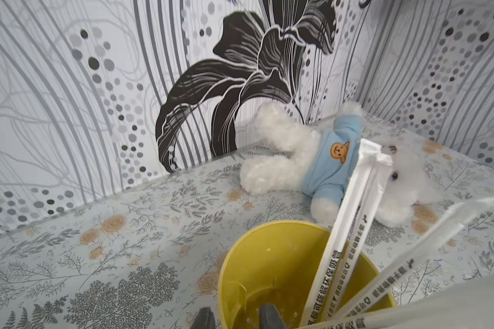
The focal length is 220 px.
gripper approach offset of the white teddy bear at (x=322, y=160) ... 30 centimetres
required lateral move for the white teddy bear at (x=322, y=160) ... right
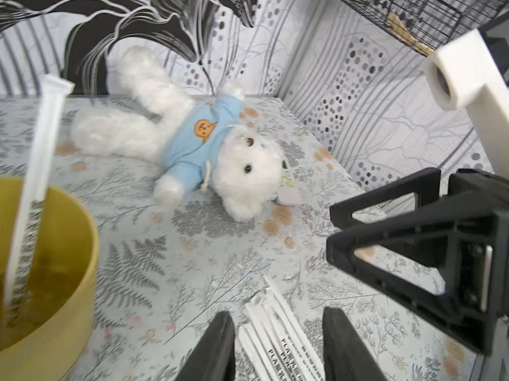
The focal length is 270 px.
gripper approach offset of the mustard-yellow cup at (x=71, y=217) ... 10 centimetres
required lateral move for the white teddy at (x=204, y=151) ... left
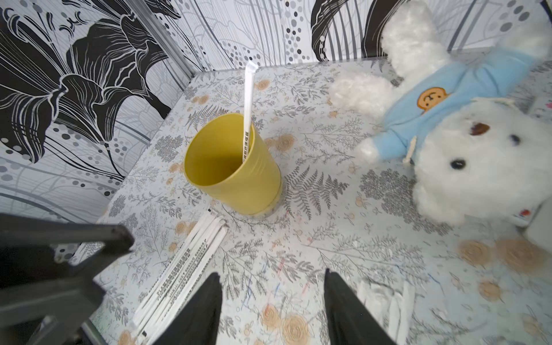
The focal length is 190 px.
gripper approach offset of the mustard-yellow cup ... 15 centimetres
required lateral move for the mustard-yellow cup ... left
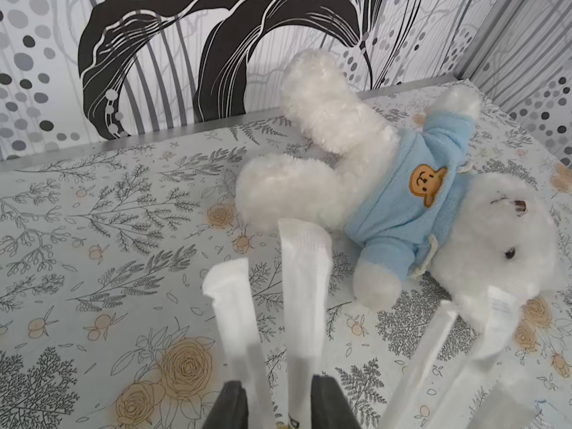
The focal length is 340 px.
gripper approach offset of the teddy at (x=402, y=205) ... 22 centimetres
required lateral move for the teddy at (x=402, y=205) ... right
